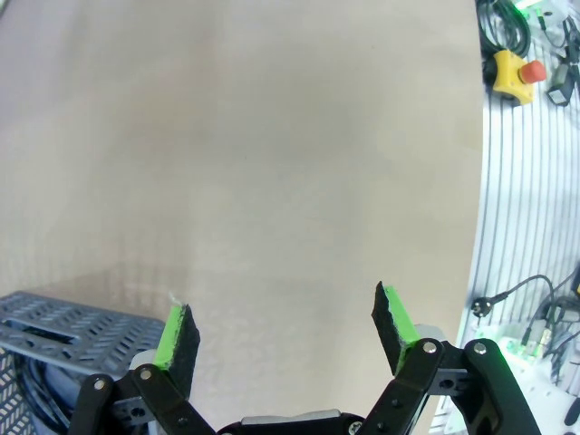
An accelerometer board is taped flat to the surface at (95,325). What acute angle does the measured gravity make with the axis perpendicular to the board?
86 degrees.

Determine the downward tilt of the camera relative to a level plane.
81 degrees.

